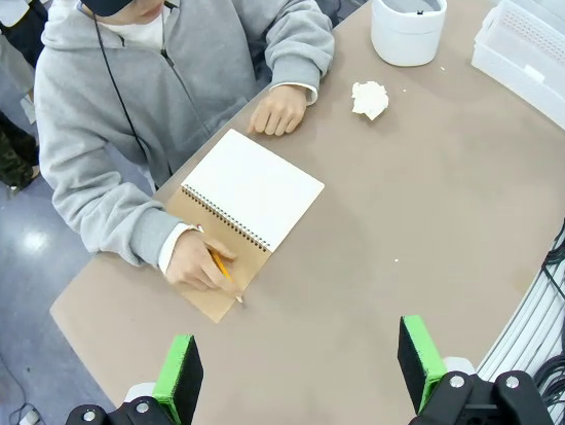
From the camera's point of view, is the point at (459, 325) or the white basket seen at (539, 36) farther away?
the white basket seen at (539, 36)
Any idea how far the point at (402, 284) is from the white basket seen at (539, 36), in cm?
64.8 cm
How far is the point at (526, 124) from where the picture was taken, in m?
0.605 m
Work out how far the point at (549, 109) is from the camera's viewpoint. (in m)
0.588 m
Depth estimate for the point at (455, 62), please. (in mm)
671 mm
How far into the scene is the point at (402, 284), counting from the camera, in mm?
538 mm
